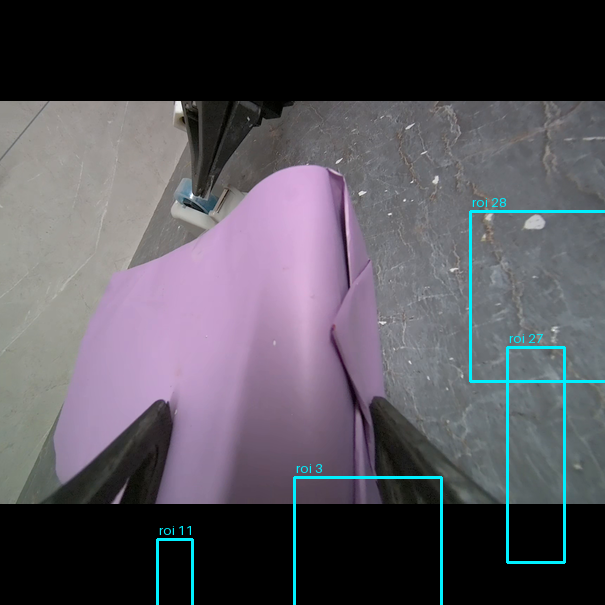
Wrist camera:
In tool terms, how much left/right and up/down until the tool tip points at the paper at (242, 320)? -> left: 0.010 metres; up: 0.032 metres
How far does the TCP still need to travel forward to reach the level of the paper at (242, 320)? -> 0.017 metres
